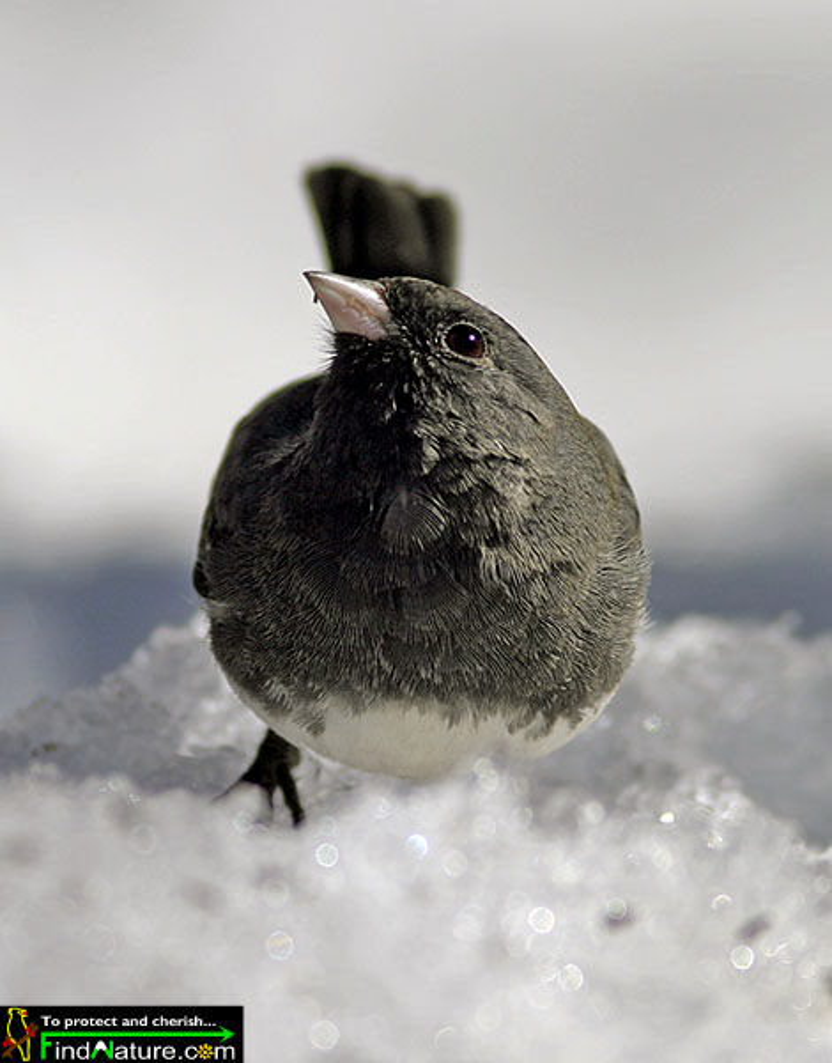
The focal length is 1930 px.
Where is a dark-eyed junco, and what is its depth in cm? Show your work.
Location: (418, 523)
Opposite edges: (392, 183), (434, 773)
Size in pixels = √((434 - 392)² + (773 - 183)²) = 591 px
Actual size ≈ 8.6 cm
Distance from the camera = focal length · actual size / size in pixels = 1930 · 8.6 / 591 = 28.1 cm
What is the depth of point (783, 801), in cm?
34.5
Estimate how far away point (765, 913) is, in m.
0.269
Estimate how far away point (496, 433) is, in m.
0.277
